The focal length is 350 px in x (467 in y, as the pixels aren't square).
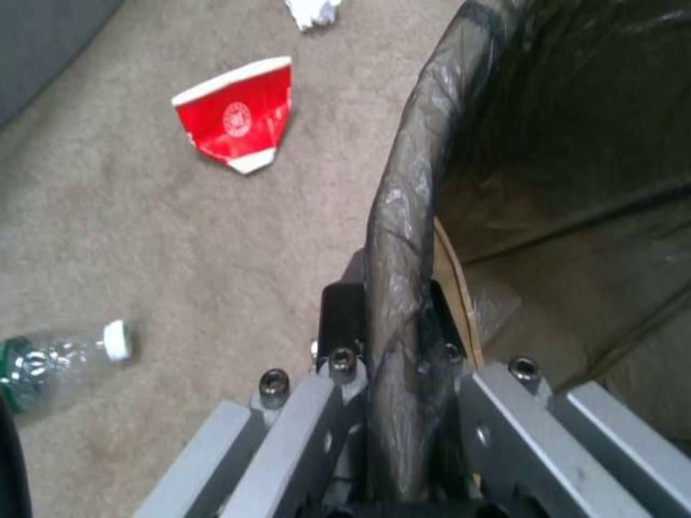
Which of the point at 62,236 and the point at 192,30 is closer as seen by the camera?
the point at 62,236

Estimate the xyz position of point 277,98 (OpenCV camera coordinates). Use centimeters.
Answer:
(-9.7, -17.7, 49.9)

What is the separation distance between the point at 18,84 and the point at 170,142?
211mm

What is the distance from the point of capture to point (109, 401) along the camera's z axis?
38.4 cm

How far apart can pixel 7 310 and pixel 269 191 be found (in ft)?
1.072

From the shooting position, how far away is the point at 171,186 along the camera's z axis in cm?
48.5

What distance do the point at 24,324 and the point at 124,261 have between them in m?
0.116

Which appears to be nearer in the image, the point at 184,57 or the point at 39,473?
the point at 39,473

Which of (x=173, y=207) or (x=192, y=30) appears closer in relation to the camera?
(x=173, y=207)

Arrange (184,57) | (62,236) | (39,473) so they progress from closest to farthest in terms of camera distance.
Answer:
(39,473) → (62,236) → (184,57)

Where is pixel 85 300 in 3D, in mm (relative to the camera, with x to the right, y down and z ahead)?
(-317, 33, 421)

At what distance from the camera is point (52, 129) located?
50.3 cm

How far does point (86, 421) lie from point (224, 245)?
0.684 feet

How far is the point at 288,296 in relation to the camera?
1.445ft

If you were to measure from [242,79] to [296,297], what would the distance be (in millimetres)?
228

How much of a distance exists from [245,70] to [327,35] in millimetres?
225

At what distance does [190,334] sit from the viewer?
417mm

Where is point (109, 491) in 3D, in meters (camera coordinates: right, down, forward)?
(-0.241, 0.175, 0.354)

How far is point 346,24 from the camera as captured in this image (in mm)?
644

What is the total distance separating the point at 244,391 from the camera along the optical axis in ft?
1.309

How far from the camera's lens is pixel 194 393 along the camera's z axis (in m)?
0.394

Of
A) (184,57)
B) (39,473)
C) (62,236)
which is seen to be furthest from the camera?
(184,57)

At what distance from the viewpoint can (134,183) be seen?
0.483 meters
